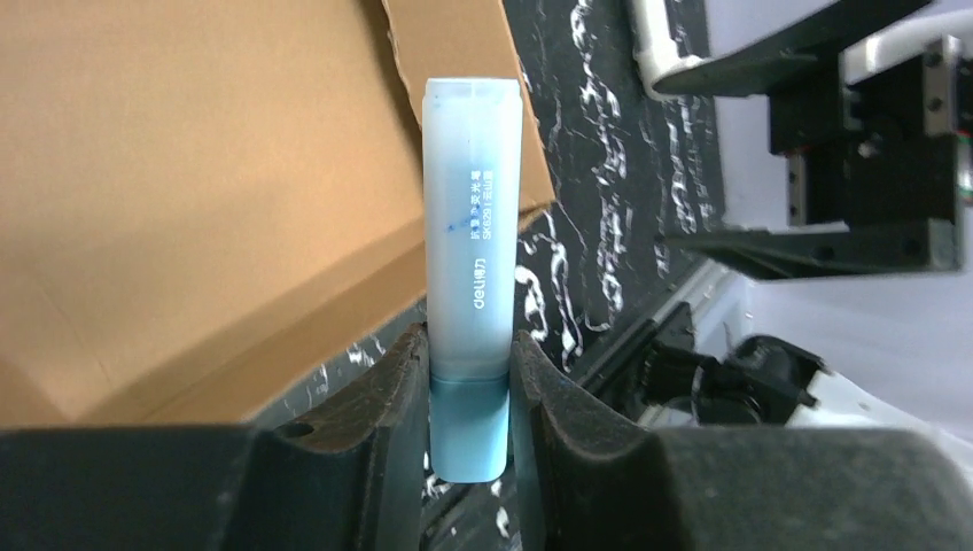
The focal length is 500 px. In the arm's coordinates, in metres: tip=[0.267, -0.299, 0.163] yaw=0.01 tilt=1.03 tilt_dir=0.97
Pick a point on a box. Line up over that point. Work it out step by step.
Box: pixel (211, 163)
Going straight down, the gripper lands at: (278, 295)
Gap right in the image: about -0.029 m
Gap up in the image: about 0.063 m
Image right, in the arm's axes = (cos(yaw), sin(yaw)) = (cos(0.01), sin(0.01)) = (1.000, 0.010)
Image up, in the arm's axes = (-sin(yaw), cos(yaw)) = (-0.010, 1.000)
Move = gap right * image right + gap up * image up = -0.029 * (1.000, 0.010) + 0.063 * (-0.010, 1.000) = (-0.030, 0.063) m
Target = tip + move = (0.267, -0.299) + (-0.030, 0.063) = (0.237, -0.236) m
Length of the move = sqrt((-0.030)^2 + 0.063^2) = 0.070 m
Lined up before moving (within 0.02 m)? 0.070 >= 0.02, so no
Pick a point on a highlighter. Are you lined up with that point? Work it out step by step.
Highlighter: pixel (471, 106)
Going straight down, the gripper lands at: (278, 295)
Gap right in the image: about -0.023 m (measured in the arm's xy plane; from this camera angle, the point appears right of the landing spot)
Gap up in the image: about 0.059 m
Image right, in the arm's axes = (cos(yaw), sin(yaw)) = (cos(0.01), sin(0.01)) = (1.000, 0.010)
Image up, in the arm's axes = (-sin(yaw), cos(yaw)) = (-0.010, 1.000)
Move = gap right * image right + gap up * image up = -0.023 * (1.000, 0.010) + 0.059 * (-0.010, 1.000) = (-0.024, 0.059) m
Target = tip + move = (0.267, -0.299) + (-0.024, 0.059) = (0.243, -0.240) m
Length of the move = sqrt((-0.024)^2 + 0.059^2) = 0.064 m
Lined up (within 0.02 m)? 0.064 >= 0.02, so no
